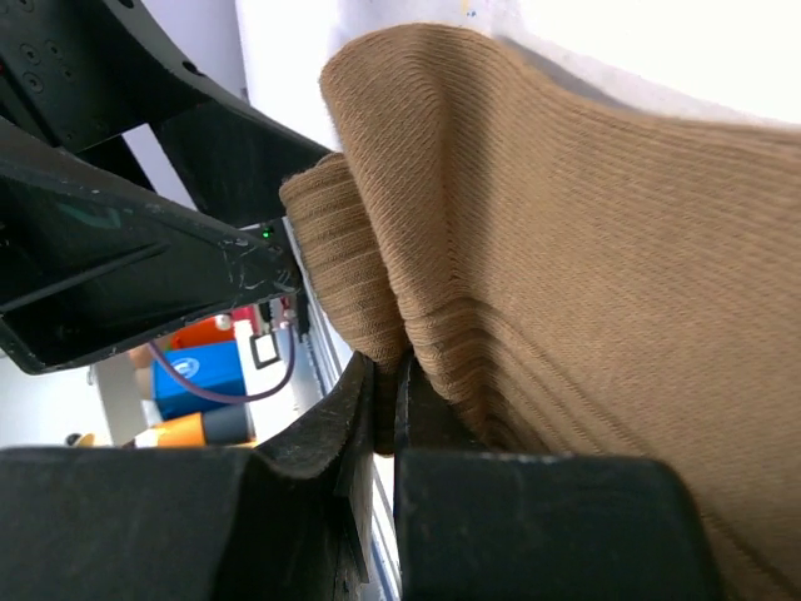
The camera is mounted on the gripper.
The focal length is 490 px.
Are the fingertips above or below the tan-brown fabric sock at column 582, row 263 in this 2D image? Below.
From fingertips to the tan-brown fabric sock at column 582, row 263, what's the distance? 8.3 cm.
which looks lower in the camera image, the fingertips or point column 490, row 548 Point column 490, row 548.
